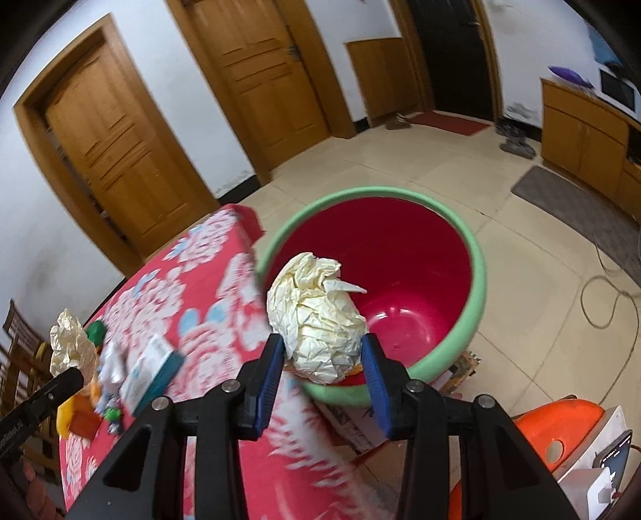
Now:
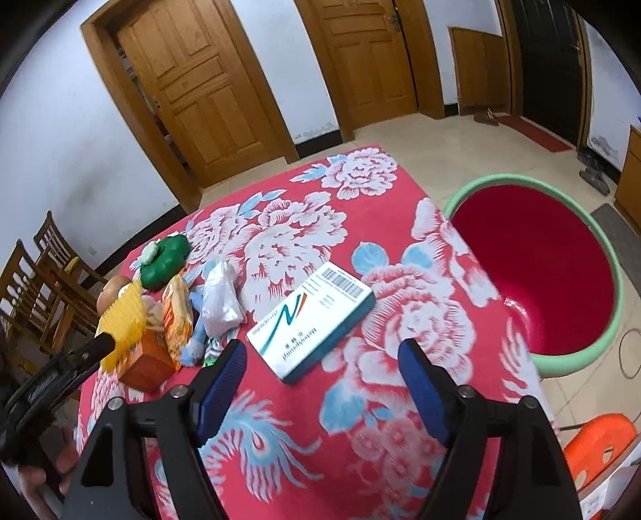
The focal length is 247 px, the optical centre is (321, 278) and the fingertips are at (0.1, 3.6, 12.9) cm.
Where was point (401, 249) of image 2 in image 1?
[207, 309]
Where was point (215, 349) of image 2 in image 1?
[110, 402]
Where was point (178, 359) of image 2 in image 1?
[98, 413]
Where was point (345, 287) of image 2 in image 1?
[159, 351]
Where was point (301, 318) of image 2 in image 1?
[140, 376]
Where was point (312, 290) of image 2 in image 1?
[146, 355]
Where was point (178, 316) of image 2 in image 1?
[92, 383]
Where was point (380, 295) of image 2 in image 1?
[188, 352]
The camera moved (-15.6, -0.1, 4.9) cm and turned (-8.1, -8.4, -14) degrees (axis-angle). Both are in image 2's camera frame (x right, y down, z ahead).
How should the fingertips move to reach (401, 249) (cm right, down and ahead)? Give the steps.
Match in image 1: (207, 309)
Lens distortion: too large to triangulate
Estimated depth ≈ 20.9 cm
Right of the camera ≈ 7.1 cm
Down from the camera ≈ -2.5 cm
Offset = (right, down, depth) - fingertips = (7.1, -2.5, 20.9) - (0.1, 3.6, 12.9) = (7.0, -6.1, 8.0) cm
Between the fingers? no
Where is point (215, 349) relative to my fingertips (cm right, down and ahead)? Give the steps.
Match in image 1: (110, 402)
Lens distortion: too large to triangulate
Estimated depth ≈ 18.2 cm
Right of the camera ≈ -8.7 cm
Down from the camera ≈ 5.8 cm
Offset = (right, down, depth) - fingertips = (-8.7, 5.8, 18.2) - (0.1, 3.6, 12.9) = (-8.8, 2.2, 5.3) cm
Between the fingers? no
